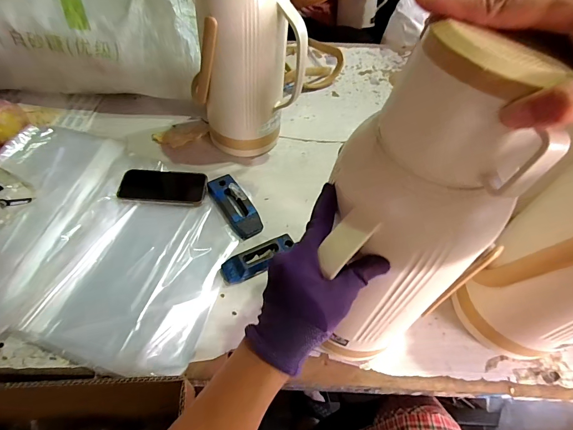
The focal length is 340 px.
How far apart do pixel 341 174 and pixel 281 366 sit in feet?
0.566

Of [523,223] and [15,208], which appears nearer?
[523,223]

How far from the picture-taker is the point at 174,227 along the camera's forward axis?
0.600 meters

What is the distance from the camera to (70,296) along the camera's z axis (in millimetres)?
506

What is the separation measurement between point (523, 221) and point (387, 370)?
0.877ft

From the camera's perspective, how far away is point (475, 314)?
0.513 m

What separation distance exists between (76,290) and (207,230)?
0.748 ft

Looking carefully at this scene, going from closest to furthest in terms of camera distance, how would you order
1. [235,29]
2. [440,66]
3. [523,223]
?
[440,66] → [523,223] → [235,29]

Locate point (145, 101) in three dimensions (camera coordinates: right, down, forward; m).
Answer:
(-0.348, -0.280, 0.812)

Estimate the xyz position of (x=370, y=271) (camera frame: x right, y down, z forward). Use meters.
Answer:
(0.071, 0.048, 0.293)

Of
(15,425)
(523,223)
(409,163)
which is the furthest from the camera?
(15,425)

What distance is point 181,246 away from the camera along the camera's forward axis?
1.903 feet

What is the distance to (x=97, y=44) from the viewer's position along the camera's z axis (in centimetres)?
67.3

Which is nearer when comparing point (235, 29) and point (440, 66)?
point (440, 66)

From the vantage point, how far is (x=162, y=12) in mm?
685

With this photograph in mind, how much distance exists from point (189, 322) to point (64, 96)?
63.2 centimetres

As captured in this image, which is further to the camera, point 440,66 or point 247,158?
point 247,158

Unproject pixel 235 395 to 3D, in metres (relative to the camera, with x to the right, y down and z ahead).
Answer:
(-0.043, 0.152, 0.282)

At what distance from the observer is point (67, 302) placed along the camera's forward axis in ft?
1.644

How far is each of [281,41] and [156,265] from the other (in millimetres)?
430

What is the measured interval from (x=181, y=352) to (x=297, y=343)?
280mm

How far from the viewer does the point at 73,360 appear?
45.9 cm

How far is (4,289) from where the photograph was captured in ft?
1.628
